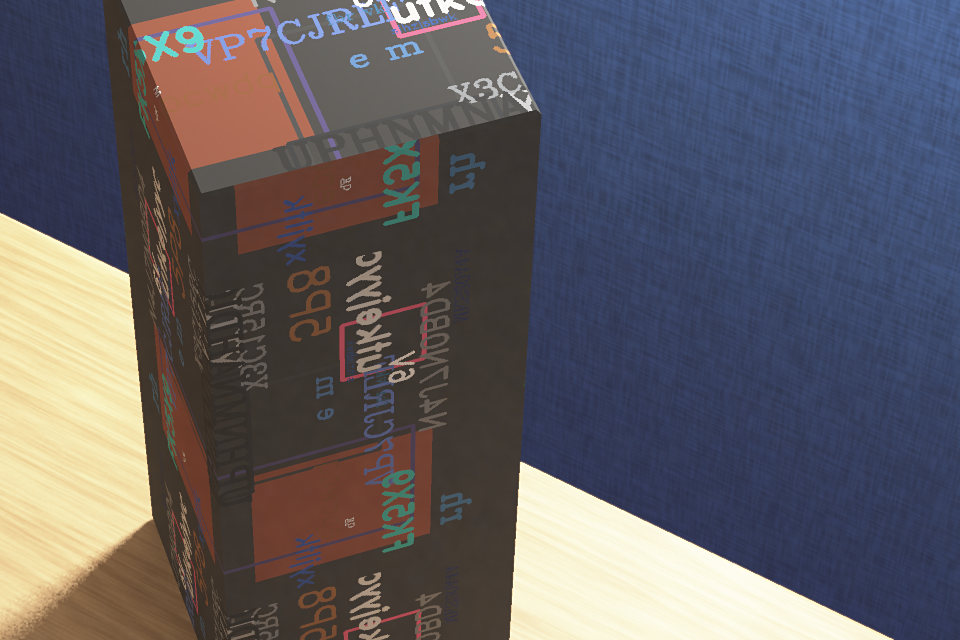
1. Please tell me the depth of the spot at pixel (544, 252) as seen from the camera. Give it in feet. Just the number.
4.3
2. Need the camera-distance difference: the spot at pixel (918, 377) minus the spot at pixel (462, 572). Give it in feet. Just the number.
1.7
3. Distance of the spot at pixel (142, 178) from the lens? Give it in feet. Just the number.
2.1
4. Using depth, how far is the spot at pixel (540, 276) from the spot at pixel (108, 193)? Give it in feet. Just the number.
0.8
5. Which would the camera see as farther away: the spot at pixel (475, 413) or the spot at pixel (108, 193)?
spot at pixel (108, 193)
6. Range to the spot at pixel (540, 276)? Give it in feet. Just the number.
4.3
